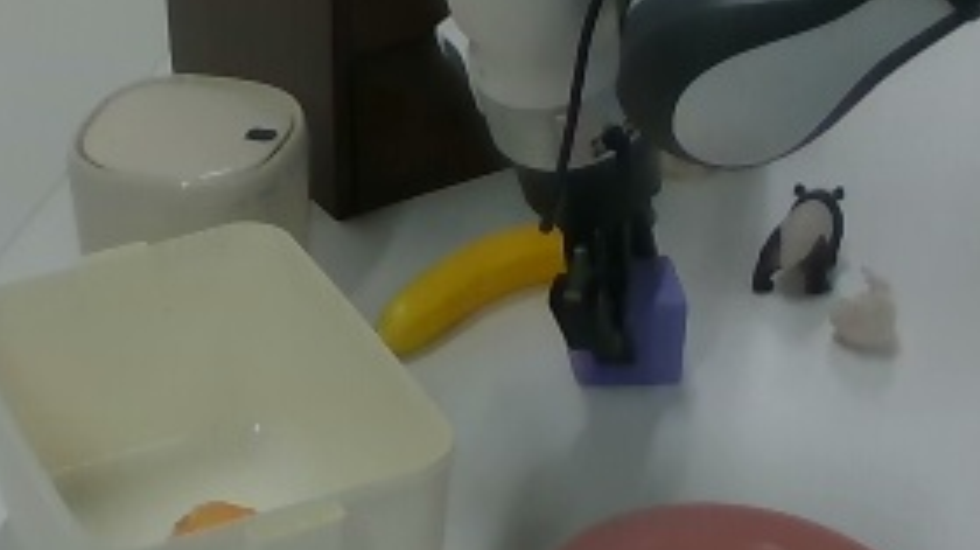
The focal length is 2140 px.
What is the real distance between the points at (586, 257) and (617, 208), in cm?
3.7
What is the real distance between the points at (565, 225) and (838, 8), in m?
0.257
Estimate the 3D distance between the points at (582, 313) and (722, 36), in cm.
25.5
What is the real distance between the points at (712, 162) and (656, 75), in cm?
5.1
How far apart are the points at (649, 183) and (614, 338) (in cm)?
9.3
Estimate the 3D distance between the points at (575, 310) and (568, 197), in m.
0.064
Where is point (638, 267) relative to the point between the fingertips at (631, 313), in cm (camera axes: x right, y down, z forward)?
0.6, -2.7, 1.1
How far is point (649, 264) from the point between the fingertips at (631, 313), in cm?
3.1
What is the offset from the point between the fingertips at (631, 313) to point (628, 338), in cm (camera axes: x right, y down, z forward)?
-1.0, 1.6, -4.2
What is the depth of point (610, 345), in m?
1.157
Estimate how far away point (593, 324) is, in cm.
113.9
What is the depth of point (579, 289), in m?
1.126
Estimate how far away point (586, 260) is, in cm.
113.2
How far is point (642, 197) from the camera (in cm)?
111.2
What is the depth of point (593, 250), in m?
1.129
